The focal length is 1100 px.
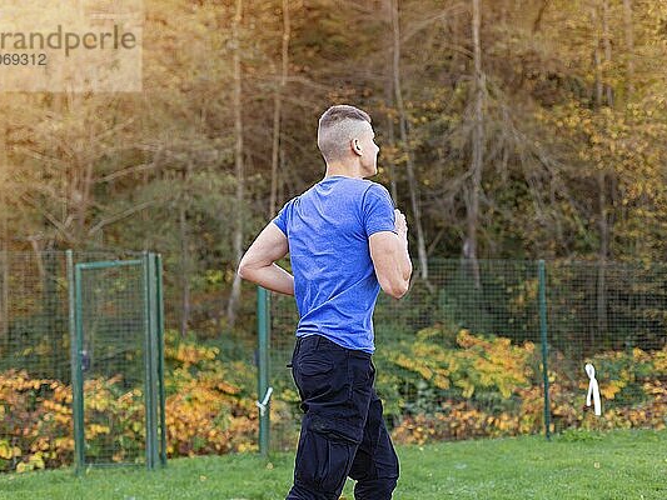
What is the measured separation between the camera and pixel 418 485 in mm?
6701

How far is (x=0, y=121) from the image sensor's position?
1187 centimetres

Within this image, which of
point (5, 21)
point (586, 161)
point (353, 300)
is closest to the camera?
point (353, 300)

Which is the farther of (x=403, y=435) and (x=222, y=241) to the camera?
(x=222, y=241)

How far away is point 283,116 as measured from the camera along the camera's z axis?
1453cm

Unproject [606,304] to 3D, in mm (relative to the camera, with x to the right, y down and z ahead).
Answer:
(2554, 510, 10299)

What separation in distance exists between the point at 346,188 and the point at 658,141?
9457 millimetres

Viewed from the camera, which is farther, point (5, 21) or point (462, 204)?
point (462, 204)

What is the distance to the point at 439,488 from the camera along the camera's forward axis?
258 inches

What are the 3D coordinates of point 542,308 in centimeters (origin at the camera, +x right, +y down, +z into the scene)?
(183, 51, 962)

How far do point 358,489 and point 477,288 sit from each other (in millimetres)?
7791

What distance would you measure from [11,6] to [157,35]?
1.74m

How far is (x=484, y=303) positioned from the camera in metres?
11.0

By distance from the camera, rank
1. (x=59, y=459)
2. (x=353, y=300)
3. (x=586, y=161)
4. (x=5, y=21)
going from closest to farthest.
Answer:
(x=353, y=300)
(x=59, y=459)
(x=5, y=21)
(x=586, y=161)

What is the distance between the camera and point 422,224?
14.7 m

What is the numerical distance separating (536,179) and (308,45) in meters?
3.69

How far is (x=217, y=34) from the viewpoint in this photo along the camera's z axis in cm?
1301

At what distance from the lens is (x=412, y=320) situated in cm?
1055

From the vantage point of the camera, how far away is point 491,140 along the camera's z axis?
13.6 meters

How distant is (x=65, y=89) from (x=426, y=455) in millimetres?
5888

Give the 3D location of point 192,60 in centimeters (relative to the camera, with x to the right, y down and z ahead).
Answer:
(-164, -220, 1272)

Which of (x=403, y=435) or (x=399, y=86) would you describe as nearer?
(x=403, y=435)

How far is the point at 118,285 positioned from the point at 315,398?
600cm
